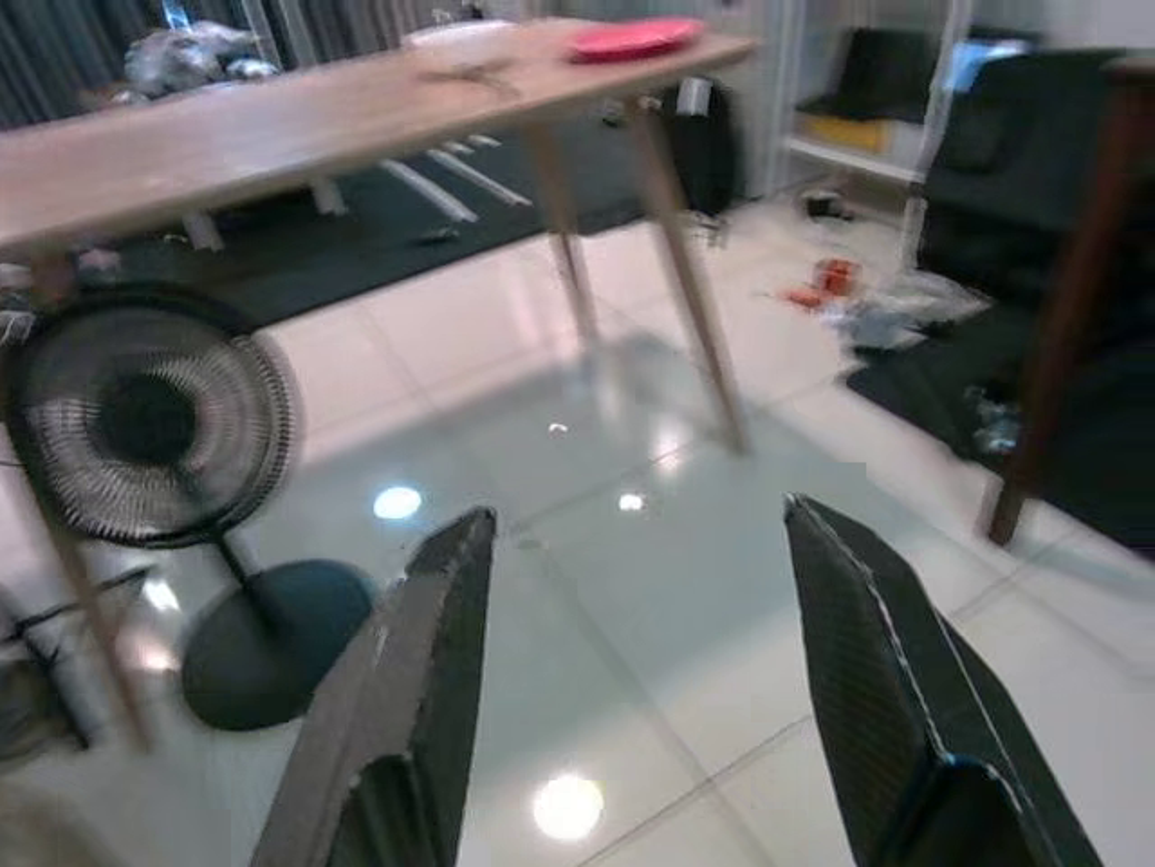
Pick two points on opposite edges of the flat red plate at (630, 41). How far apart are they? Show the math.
True size ≈ 16.7 cm
Opposite edges: (570, 50), (700, 31)
Apparent size = √((700 − 570)² + (50 − 31)²) = 131 px
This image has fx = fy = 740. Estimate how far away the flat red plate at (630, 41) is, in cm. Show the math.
Distance = focal length × true size ÷ apparent size = 740 × 16.7 ÷ 131 = 94.3 cm
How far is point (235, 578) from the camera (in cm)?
97.9
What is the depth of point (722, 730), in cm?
88.1
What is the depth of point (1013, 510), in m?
1.014
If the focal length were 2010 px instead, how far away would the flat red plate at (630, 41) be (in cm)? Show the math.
Distance = focal length × true size ÷ apparent size = 2010 × 16.7 ÷ 131 = 256.2 cm
